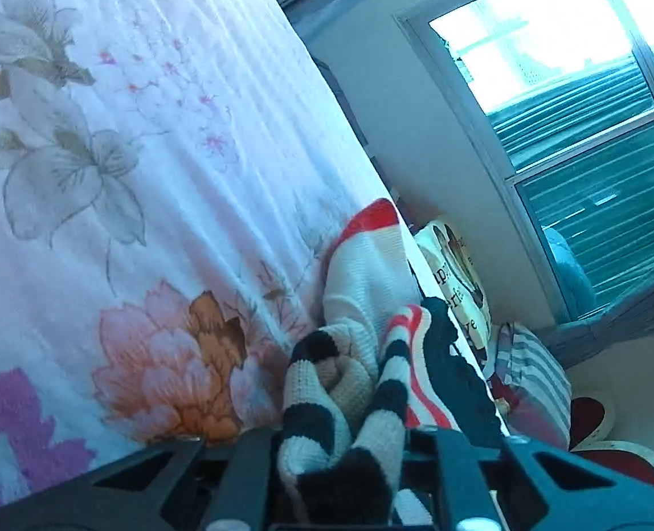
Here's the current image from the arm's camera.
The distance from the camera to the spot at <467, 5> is 1.49 m.
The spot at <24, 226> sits 0.08 m from the camera.
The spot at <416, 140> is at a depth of 1.64 m.
